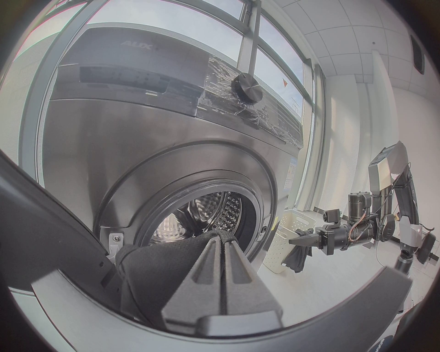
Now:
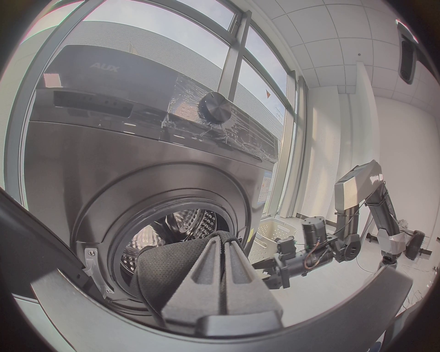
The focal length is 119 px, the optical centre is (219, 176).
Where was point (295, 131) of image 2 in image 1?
[313, 121]
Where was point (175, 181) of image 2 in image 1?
[208, 161]
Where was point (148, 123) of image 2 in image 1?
[183, 99]
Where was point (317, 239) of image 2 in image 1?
moved
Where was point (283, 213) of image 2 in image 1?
[301, 207]
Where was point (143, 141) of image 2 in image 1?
[178, 118]
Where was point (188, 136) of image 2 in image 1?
[223, 115]
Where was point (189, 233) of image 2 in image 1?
[210, 222]
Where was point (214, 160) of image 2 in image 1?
[247, 141]
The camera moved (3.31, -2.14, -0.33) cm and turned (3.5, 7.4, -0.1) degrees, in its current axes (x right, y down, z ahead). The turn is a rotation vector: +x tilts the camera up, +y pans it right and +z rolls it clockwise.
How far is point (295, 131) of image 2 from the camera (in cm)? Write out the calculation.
Same point in image 1: (313, 121)
Lens distortion: too large to triangulate
Depth by eye ≈ 191.7 cm
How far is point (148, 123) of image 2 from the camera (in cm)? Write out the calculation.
Same point in image 1: (183, 99)
Lens distortion: too large to triangulate
Depth by eye ≈ 14.0 cm
